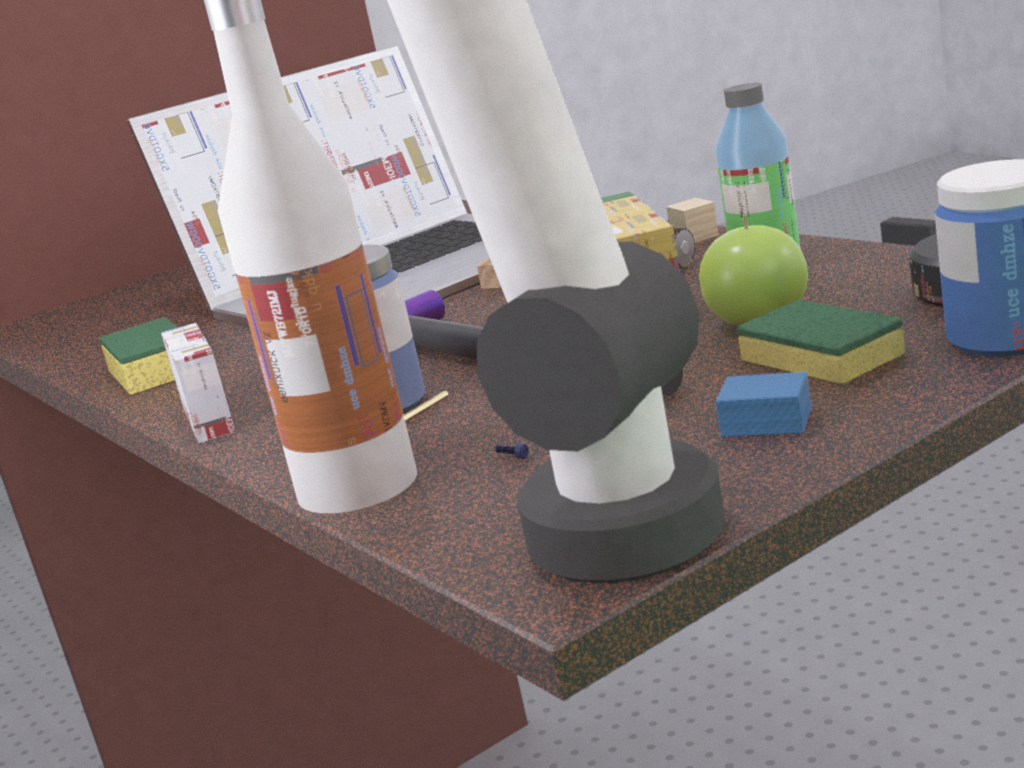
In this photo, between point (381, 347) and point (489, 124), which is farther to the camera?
point (381, 347)

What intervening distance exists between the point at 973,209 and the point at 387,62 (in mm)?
800

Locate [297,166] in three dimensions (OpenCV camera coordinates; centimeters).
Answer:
(-11.9, -12.1, 74.9)

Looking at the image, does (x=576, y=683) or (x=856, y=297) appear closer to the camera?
(x=576, y=683)

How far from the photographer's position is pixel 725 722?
6.246ft

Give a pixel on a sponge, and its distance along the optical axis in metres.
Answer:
[139, 356], 1.110 metres

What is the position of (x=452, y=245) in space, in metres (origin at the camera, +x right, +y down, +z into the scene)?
(-0.059, -0.137, 1.337)

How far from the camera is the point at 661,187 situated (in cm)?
436.0

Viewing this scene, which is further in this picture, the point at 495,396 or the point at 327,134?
the point at 327,134

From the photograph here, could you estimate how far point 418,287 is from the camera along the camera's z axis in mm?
1215

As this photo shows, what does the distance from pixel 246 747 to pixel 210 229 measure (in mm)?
742

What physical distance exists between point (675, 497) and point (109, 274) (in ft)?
3.370

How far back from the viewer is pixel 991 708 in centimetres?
181.7

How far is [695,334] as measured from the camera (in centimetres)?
68.1

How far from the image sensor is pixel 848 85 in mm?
4558

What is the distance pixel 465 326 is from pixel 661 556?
0.409 meters

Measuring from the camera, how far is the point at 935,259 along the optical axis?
925 millimetres

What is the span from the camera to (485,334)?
2.120 ft

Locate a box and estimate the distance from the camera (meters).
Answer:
[198,383], 0.960 meters
